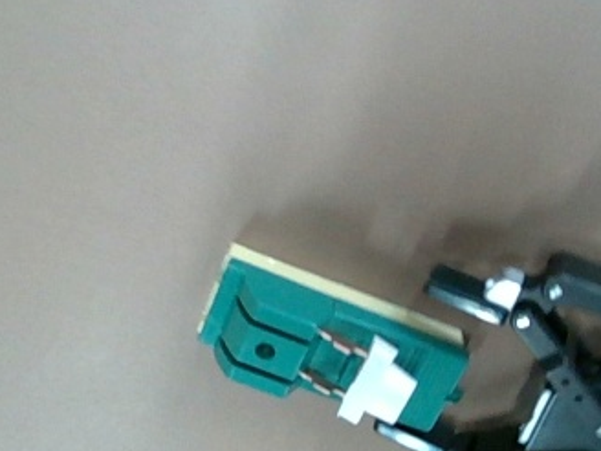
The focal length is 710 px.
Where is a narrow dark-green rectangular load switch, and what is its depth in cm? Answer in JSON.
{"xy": [284, 329], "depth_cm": 29.5}
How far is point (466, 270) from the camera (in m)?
0.328
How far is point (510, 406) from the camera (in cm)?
35.3
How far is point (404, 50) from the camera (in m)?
0.294
